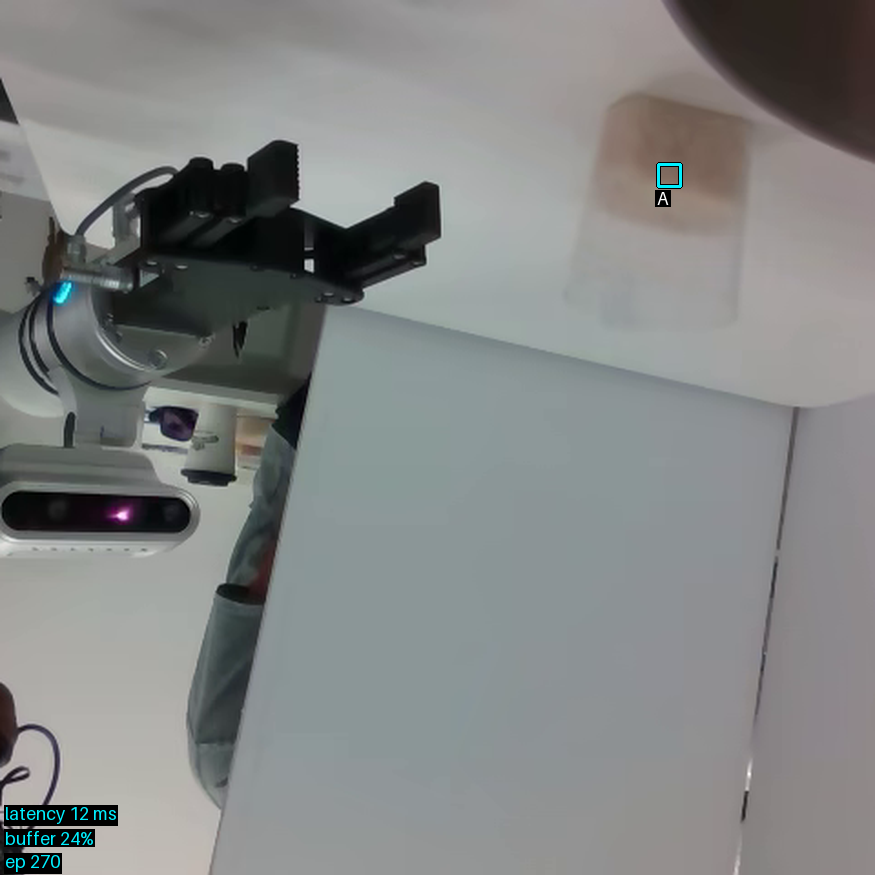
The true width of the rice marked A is 6cm.
